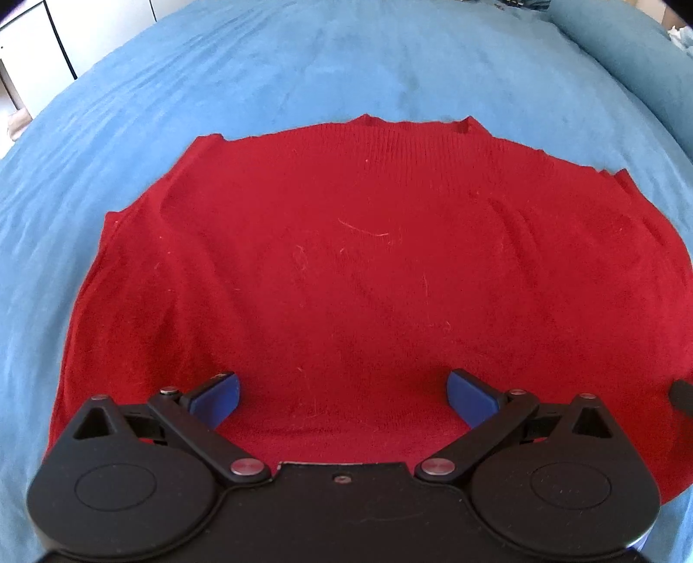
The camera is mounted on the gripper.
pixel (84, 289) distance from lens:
0.155 m
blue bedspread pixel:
(302, 73)
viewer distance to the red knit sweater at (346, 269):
0.161 m
